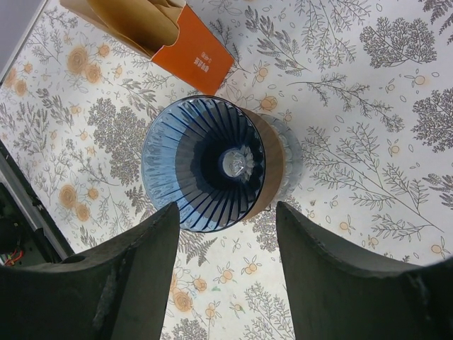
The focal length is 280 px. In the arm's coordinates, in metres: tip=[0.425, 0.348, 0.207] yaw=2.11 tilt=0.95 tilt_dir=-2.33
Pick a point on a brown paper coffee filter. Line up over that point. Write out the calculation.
Brown paper coffee filter: at (136, 19)
Going straight down, the gripper lands at: (284, 193)
Error right in the image ~ -0.117 m
Error up in the image ~ 0.169 m
Image right, in the arm's axes = (cos(yaw), sin(yaw)) = (cos(2.11), sin(2.11)) = (-0.513, 0.858)
Image up, in the arm's axes = (-sin(yaw), cos(yaw)) = (-0.858, -0.513)
Move = error right * image right + error up * image up = -0.117 * (-0.513, 0.858) + 0.169 * (-0.858, -0.513) = (-0.085, -0.187) m
New position = tip + move = (0.425, 0.348) + (-0.085, -0.187) = (0.340, 0.161) m
Distance to move = sqrt((-0.085)**2 + (-0.187)**2) = 0.205 m
Lined up before the move (within 0.02 m)? 0.205 >= 0.02, so no
